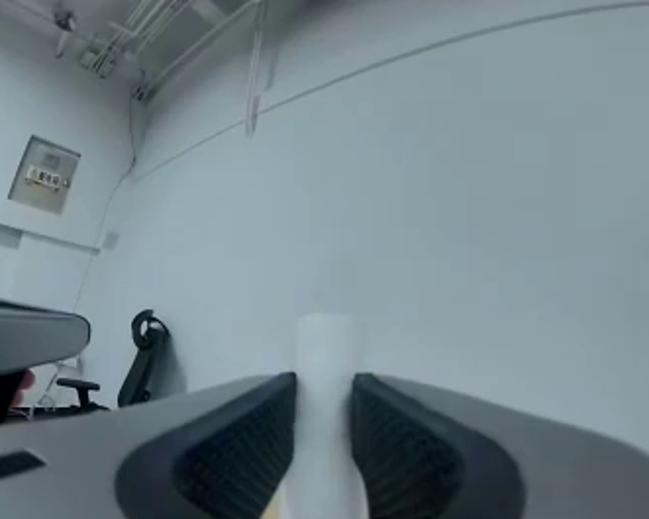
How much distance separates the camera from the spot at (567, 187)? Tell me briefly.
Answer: 56.9 cm or so.
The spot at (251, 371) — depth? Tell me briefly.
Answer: Somewhere near 104.2 cm.
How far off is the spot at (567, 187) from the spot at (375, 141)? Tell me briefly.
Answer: Around 58.0 cm, point to point.
